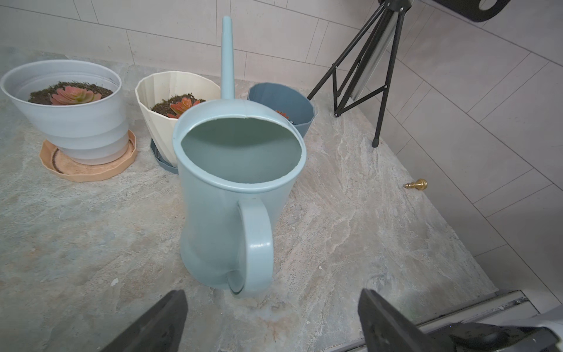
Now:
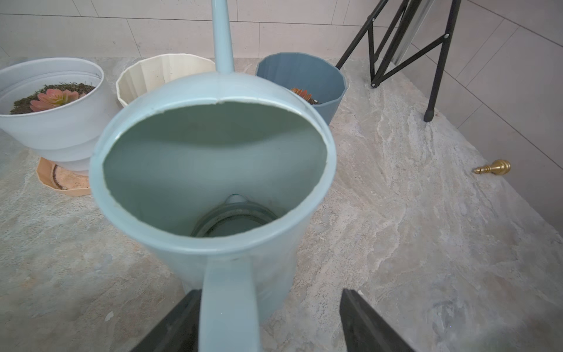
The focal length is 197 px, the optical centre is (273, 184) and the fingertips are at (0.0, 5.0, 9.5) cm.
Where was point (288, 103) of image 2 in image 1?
[282, 121]
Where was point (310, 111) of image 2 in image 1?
[293, 128]
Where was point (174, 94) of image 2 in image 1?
[220, 109]
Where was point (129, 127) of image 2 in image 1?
[195, 126]
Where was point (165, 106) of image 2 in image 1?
[218, 116]
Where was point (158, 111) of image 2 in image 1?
[213, 118]
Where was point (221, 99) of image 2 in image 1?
[247, 116]
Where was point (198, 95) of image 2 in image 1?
[236, 112]
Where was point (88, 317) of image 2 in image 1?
[95, 283]
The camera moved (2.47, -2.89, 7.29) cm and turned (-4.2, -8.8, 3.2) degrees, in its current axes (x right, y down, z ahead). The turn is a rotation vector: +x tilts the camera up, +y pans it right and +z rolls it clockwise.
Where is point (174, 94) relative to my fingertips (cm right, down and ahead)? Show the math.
Match in image 1: (220, 109)
Lens distortion: small
With the camera's turn undone = (220, 109) rotated by (4.2, 8.8, -3.2) degrees = (246, 97)
Disparity in x = 246 − 174 = 72 px
Pixels from centre = 246 − 273 = -27 px
Depth = (focal length × move right − pixels from centre × move ahead) ÷ disparity = (197 × 2.47 − (-27) × 7.29) ÷ 72 = (486.59 − (-196.83)) ÷ 72 = 683.42 ÷ 72 = 9.5 cm
Right of the camera ≈ -4.8 cm
Down from the camera ≈ -4.1 cm
From the fingertips = (right, down, depth) − fingertips = (-4.8, -4.1, 9.5) − (0.0, 5.0, 9.5) = (-4.8, -9.1, 0.0) cm
Would the fingertips close on that exact spot? no
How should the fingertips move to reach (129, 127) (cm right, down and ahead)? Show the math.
Match in image 1: (195, 126)
Lens distortion: small
With the camera's turn undone = (195, 126) rotated by (4.2, 8.8, -3.2) degrees = (224, 117)
Disparity in x = 224 − 129 = 95 px
Pixels from centre = 224 − 273 = -49 px
Depth = (focal length × move right − pixels from centre × move ahead) ÷ disparity = (197 × 2.47 − (-49) × 7.29) ÷ 95 = (486.59 − (-357.21)) ÷ 95 = 843.8 ÷ 95 = 8.9 cm
Right of the camera ≈ -6.5 cm
Down from the camera ≈ -2.4 cm
From the fingertips = (right, down, depth) − fingertips = (-6.5, -2.4, 8.9) − (0.0, 5.0, 9.5) = (-6.5, -7.4, -0.6) cm
Would the fingertips close on that exact spot? no
